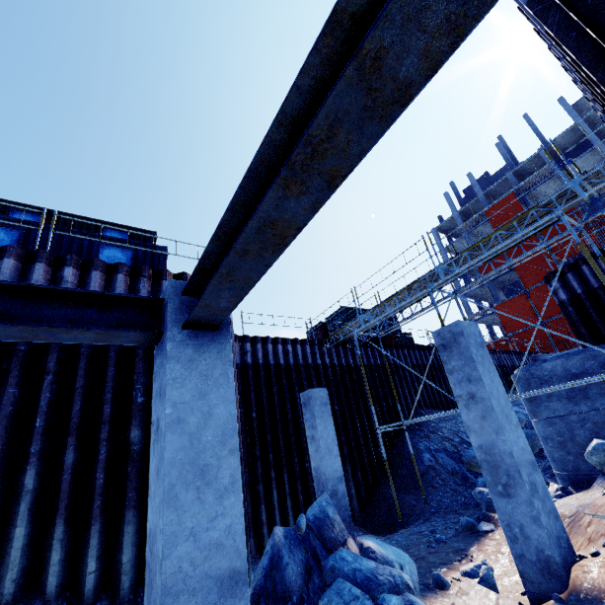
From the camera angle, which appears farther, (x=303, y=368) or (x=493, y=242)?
(x=303, y=368)

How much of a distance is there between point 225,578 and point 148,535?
764 mm

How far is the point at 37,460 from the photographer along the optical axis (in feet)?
17.7

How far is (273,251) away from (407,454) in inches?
597

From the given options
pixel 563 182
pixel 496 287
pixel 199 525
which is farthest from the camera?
pixel 496 287

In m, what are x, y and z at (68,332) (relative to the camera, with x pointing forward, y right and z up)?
(2.63, -1.94, -0.25)

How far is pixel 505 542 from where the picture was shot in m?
7.10

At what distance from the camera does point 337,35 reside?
4.50 feet

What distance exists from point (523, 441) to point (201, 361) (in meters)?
5.34

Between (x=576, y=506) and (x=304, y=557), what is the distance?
19.1ft

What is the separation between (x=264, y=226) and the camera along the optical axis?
1859 mm

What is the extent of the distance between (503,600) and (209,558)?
487 cm

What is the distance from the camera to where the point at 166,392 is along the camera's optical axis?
2.63 m

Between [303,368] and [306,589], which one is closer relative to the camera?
[306,589]

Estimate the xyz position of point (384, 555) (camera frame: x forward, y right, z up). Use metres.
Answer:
(5.33, 1.39, -4.29)

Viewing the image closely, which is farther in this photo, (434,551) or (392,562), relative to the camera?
(434,551)

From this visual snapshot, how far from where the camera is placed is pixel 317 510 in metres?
6.21

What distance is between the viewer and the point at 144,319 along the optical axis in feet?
10.1

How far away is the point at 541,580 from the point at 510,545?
1.51ft

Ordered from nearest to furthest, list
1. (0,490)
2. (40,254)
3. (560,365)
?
(0,490), (40,254), (560,365)

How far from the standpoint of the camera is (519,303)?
36644 mm

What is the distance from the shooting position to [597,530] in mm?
5122

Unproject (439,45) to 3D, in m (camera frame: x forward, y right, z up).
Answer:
(1.14, 0.50, 0.93)
